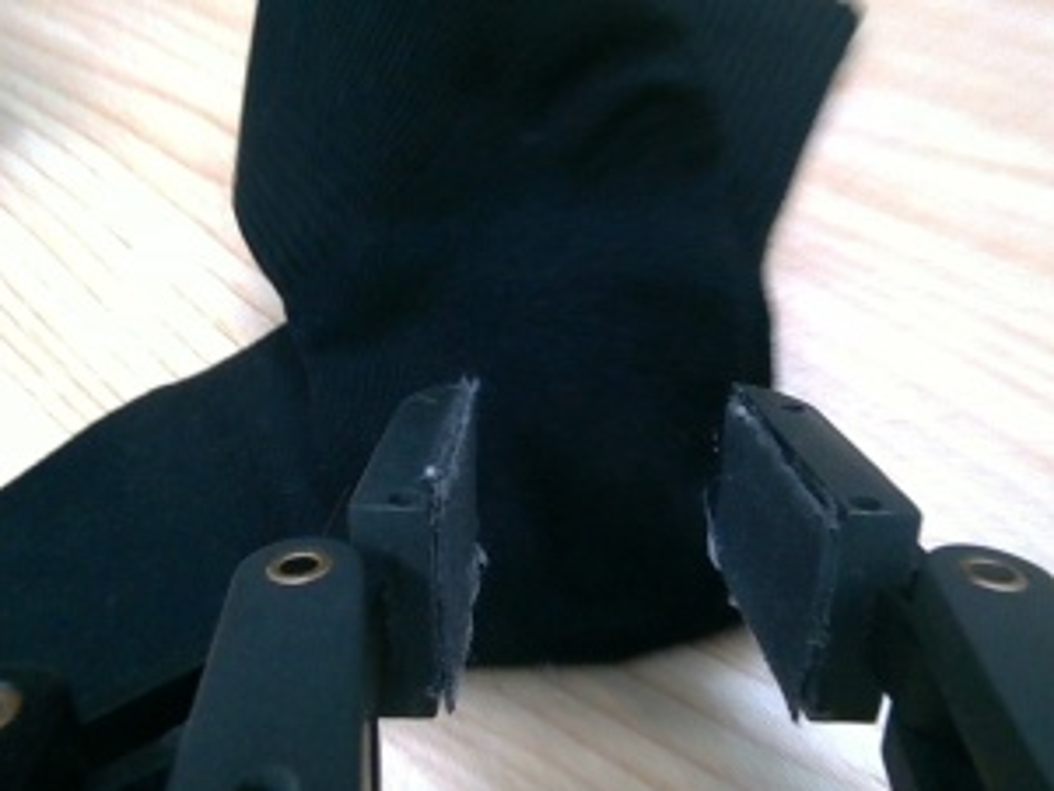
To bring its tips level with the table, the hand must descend 3.0 centimeters.
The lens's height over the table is 13.2 centimeters.
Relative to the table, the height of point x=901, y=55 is 0.0 centimeters.
